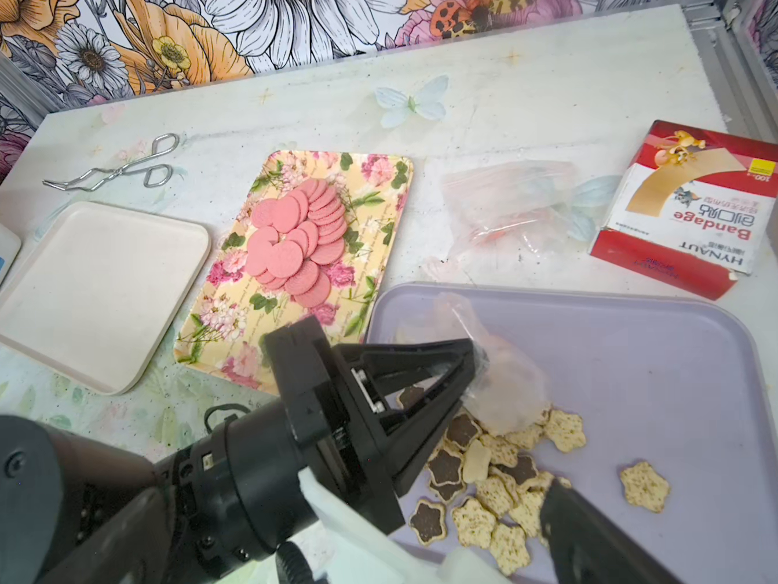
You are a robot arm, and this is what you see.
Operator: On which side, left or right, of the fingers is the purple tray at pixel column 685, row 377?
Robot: Right.
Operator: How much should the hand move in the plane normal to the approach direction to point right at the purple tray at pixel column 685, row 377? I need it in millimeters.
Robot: Right: 259 mm, down: 114 mm.
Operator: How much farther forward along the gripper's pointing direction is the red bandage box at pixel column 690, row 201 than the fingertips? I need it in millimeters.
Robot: 269 mm.
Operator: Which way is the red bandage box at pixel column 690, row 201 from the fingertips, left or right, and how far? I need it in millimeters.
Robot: Right: 283 mm.
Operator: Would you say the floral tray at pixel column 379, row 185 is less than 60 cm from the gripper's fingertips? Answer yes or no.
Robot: Yes.
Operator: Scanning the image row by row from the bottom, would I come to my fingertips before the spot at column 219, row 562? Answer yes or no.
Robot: No.
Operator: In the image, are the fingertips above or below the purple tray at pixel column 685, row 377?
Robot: Below.
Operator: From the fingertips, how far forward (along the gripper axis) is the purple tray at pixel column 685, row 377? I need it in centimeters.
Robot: 18.6 cm.
